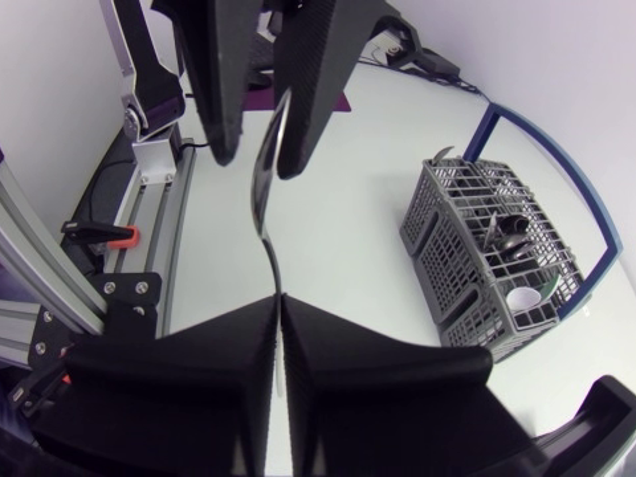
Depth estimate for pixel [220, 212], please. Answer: About 0.407 m
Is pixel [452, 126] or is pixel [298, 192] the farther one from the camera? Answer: Pixel [452, 126]
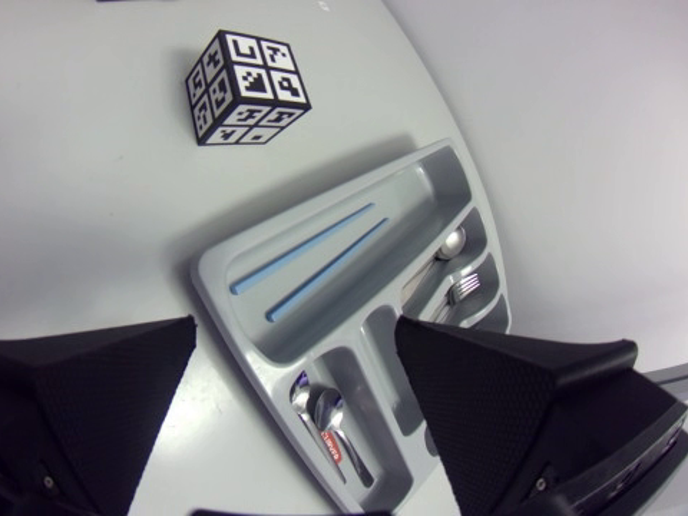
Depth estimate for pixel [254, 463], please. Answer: About 0.190 m
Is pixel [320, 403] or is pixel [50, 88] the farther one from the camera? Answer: Pixel [320, 403]
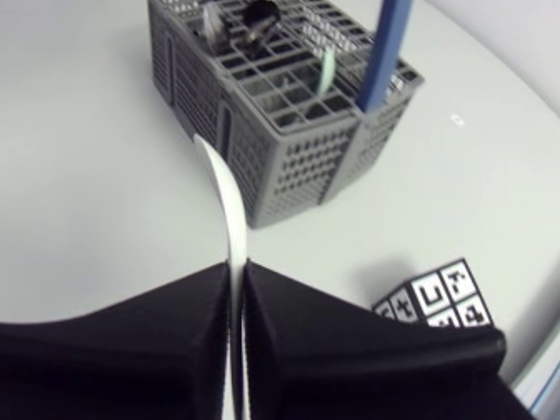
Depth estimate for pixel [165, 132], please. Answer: About 0.351 m
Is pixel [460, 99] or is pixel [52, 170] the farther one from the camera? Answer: Pixel [460, 99]
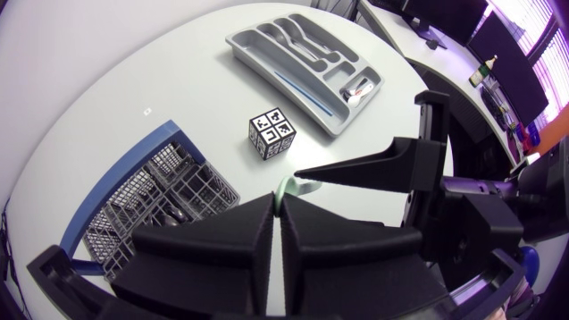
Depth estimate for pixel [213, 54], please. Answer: About 0.464 m
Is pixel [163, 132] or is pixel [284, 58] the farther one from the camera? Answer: Pixel [284, 58]
